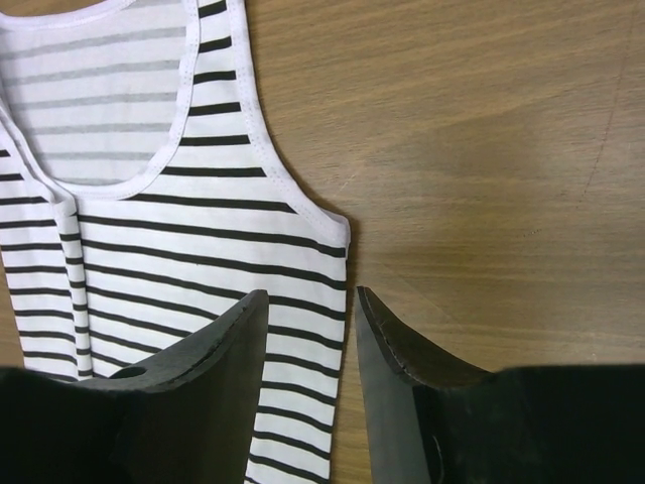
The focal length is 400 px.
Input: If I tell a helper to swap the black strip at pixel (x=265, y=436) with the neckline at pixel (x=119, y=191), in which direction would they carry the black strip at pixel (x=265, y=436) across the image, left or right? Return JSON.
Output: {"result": "left"}
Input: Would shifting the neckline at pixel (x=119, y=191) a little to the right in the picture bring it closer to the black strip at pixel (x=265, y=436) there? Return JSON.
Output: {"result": "yes"}
